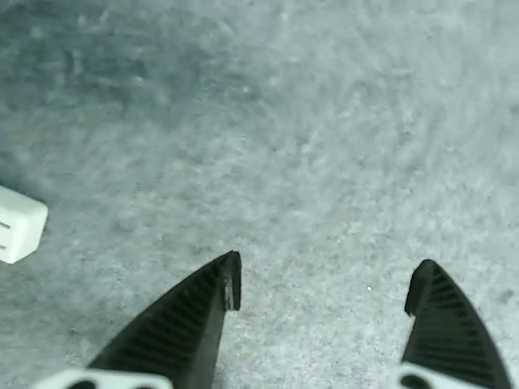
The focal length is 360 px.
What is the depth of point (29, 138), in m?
0.182
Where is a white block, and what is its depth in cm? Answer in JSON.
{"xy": [18, 224], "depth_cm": 17.6}
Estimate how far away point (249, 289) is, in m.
0.209
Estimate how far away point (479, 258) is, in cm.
21.0
